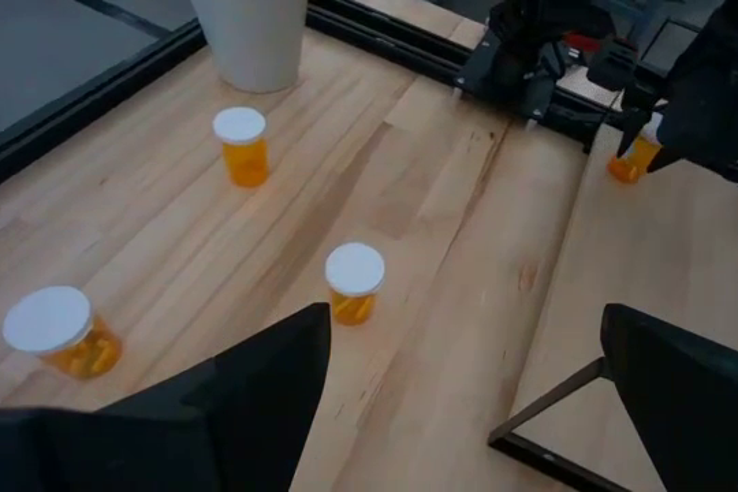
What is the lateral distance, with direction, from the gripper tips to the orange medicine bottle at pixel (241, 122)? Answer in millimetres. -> 190 mm left.
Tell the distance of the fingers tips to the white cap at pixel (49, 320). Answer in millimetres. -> 306 mm.
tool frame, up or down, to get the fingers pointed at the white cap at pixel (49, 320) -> Down.
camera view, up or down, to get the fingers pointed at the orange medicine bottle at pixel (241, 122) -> Up.
